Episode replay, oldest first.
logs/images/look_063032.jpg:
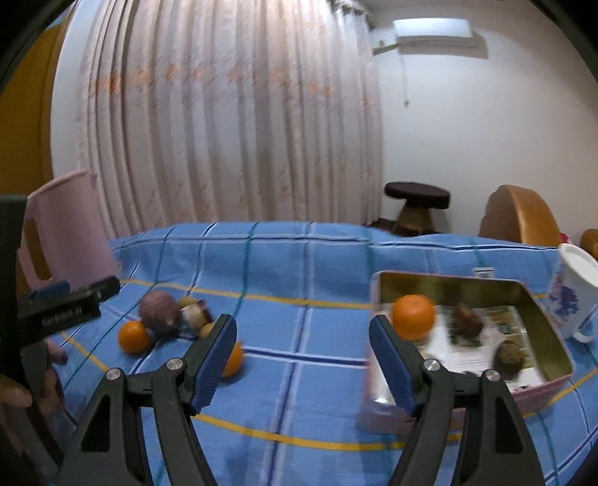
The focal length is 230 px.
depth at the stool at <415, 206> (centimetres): 173.5
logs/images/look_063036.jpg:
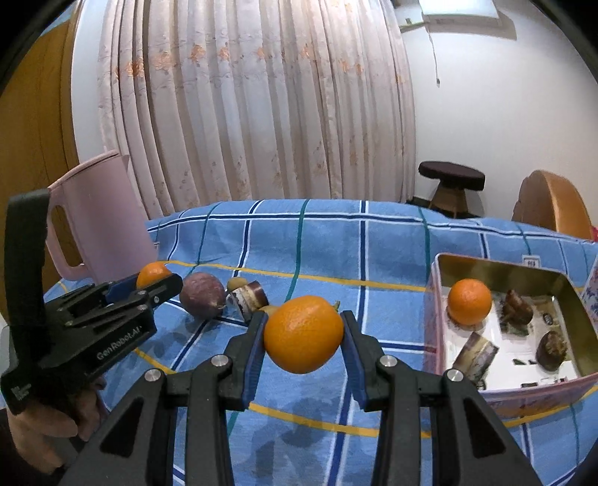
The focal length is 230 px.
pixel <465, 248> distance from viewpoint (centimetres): 21.5
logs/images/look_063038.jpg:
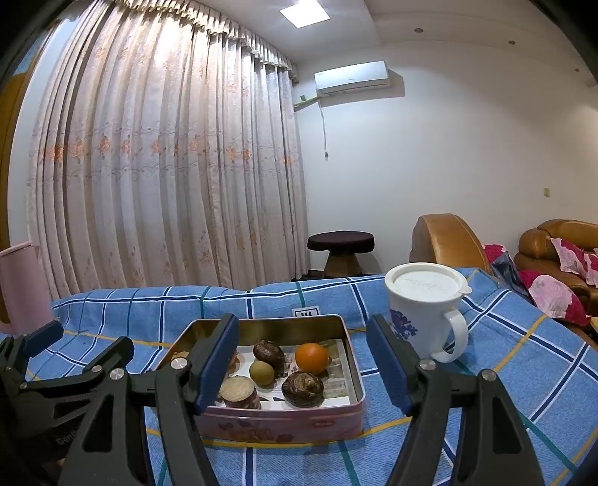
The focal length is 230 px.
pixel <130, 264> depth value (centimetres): 96.9
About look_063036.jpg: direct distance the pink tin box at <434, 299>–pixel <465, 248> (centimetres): 9.8
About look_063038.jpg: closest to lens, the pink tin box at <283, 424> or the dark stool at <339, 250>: pink tin box
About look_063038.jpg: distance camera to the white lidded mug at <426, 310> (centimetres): 19.6
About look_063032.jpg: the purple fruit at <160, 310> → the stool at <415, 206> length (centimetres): 195.6
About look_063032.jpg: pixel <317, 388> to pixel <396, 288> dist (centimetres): 13.3
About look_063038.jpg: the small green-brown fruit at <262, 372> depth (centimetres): 21.6
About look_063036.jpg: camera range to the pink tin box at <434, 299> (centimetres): 17.1
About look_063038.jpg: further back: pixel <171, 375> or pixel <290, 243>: pixel <290, 243>
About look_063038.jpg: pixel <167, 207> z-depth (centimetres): 115.5
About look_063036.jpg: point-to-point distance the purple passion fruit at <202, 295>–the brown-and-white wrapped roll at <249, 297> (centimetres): 4.6
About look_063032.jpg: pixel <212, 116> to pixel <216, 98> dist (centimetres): 10.3
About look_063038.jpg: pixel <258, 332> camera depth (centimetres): 28.6
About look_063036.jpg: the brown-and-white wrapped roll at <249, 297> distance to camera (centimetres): 21.0
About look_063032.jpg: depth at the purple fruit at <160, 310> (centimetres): 19.9
